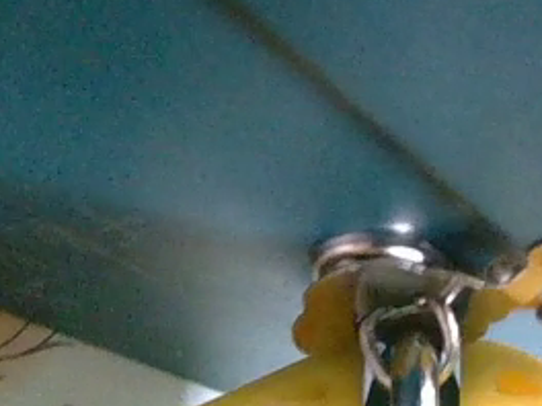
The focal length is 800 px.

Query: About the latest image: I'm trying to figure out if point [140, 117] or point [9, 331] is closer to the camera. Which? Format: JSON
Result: {"estimate": "point [140, 117]"}
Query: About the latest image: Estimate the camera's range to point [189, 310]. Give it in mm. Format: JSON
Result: {"estimate_mm": 92}
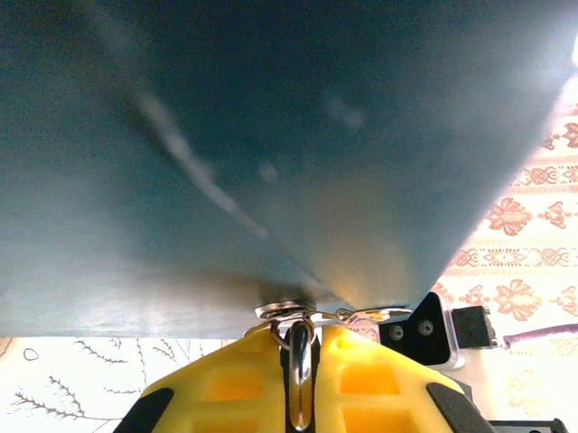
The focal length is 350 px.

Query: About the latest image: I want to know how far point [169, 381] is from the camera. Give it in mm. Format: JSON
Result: {"estimate_mm": 66}
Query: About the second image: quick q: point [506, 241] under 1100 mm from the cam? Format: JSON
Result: {"estimate": true}
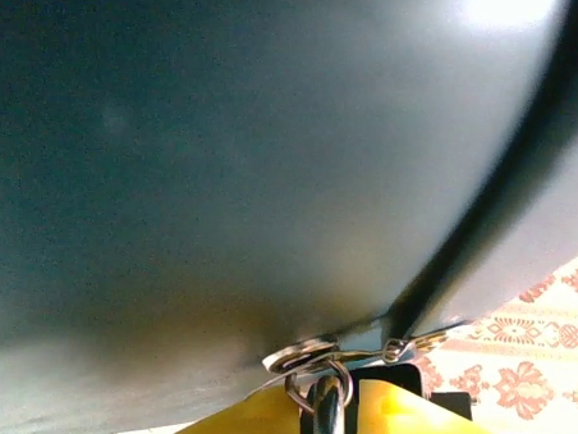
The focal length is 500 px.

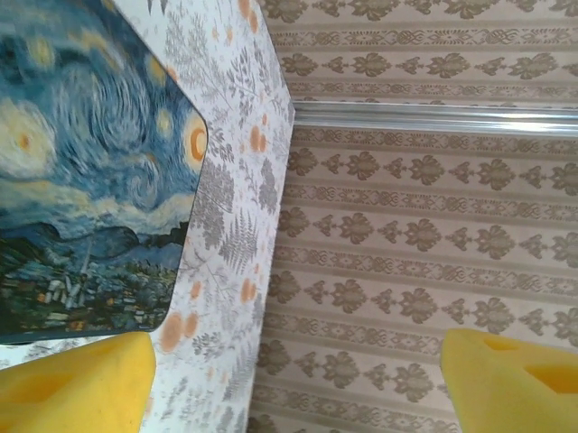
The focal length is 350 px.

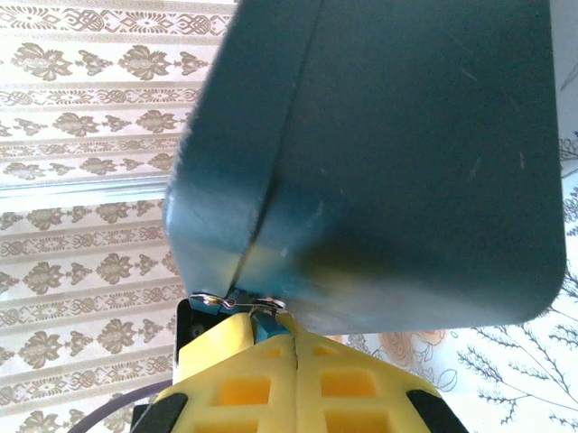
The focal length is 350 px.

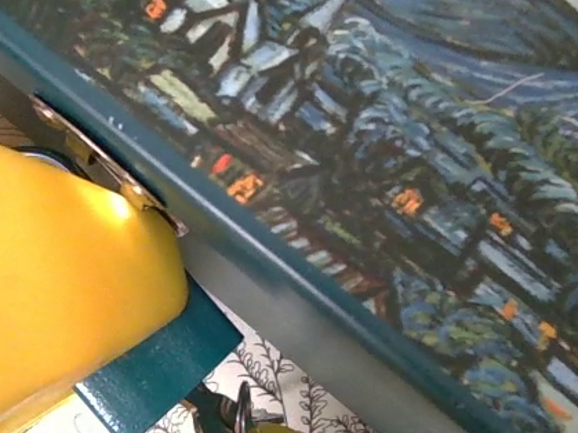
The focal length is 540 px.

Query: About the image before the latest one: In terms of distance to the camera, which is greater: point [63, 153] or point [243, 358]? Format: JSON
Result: {"estimate": "point [63, 153]"}
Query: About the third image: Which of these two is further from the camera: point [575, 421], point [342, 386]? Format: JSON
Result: {"estimate": "point [575, 421]"}
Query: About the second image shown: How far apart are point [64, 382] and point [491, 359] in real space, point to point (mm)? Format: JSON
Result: {"estimate_mm": 199}
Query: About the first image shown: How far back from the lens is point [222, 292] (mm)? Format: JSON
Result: {"estimate_mm": 87}
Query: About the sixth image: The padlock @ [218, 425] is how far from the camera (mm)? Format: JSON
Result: {"estimate_mm": 88}
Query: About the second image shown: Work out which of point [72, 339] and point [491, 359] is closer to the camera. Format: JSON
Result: {"estimate": "point [72, 339]"}
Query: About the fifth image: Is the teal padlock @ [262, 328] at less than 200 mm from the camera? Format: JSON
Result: {"estimate": true}
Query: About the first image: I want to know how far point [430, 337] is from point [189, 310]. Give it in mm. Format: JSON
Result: {"estimate_mm": 28}
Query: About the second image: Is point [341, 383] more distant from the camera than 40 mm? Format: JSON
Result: {"estimate": true}
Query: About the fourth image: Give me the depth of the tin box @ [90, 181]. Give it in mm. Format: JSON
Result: {"estimate_mm": 134}
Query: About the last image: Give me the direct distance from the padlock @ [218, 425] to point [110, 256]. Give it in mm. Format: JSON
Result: {"estimate_mm": 38}
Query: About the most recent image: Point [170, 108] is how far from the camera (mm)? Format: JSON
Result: {"estimate_mm": 61}
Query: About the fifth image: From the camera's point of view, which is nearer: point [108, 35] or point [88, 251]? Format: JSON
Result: {"estimate": "point [108, 35]"}
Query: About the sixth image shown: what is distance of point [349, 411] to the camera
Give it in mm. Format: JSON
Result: {"estimate_mm": 132}
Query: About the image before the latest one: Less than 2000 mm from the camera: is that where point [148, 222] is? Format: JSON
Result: {"estimate": true}
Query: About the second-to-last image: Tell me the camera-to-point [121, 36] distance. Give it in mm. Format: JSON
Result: {"estimate_mm": 473}
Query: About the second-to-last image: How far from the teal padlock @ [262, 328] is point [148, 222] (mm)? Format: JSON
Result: {"estimate_mm": 777}
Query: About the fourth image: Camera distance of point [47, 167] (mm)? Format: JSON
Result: {"estimate_mm": 116}
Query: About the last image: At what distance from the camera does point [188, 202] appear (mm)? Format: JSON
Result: {"estimate_mm": 61}
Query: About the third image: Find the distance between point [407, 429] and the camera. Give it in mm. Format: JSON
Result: {"estimate_mm": 72}
